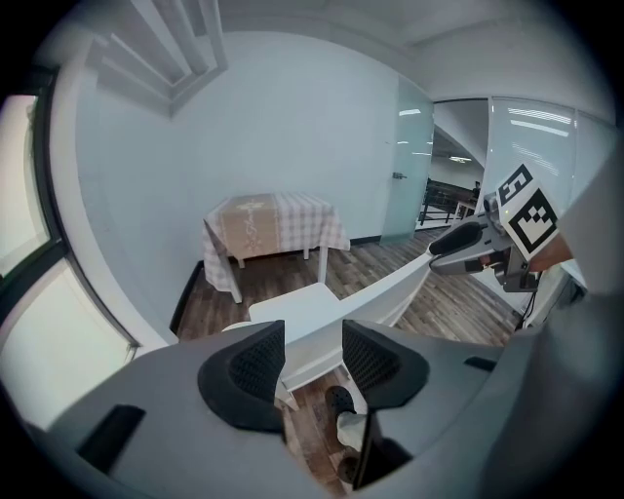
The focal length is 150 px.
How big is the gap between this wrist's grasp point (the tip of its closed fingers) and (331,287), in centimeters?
125.6

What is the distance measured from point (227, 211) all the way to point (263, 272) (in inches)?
32.76

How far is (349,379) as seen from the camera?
648mm

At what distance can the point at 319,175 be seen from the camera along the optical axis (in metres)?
1.45

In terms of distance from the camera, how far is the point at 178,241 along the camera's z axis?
3.365 ft

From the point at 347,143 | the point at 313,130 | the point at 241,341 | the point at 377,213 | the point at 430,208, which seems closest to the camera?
the point at 241,341

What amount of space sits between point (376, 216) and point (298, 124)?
1.51 m

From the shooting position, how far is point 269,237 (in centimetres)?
87.4

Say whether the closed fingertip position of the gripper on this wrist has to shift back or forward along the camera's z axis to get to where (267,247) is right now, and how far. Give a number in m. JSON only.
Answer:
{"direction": "forward", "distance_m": 0.786}

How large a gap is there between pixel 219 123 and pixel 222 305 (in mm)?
1564

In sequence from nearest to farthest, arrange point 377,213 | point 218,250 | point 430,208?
point 218,250, point 377,213, point 430,208

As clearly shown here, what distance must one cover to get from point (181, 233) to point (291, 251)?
1172 mm

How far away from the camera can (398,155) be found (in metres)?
1.55

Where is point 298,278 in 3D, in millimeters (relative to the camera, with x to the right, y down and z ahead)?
(-133, 296, 1408)

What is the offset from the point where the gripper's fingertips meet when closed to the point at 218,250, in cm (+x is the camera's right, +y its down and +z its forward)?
(-58.4, -3.4, 70.8)

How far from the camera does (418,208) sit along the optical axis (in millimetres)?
2067

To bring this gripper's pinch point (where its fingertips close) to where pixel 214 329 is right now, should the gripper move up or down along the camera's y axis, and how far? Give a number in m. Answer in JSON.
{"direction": "down", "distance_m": 0.536}

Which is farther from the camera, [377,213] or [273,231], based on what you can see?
[377,213]

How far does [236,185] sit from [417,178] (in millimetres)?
2398

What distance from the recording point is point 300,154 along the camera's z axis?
1.29m

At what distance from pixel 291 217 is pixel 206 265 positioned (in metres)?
0.61

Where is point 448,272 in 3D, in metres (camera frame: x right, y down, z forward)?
(0.195, 0.035, 0.164)

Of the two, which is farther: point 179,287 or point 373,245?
point 373,245

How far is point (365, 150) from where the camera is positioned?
147.7 centimetres

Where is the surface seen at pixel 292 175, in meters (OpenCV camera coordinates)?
(-0.201, -0.711, 1.356)

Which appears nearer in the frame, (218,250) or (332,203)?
(218,250)

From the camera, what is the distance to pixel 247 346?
5.5 cm
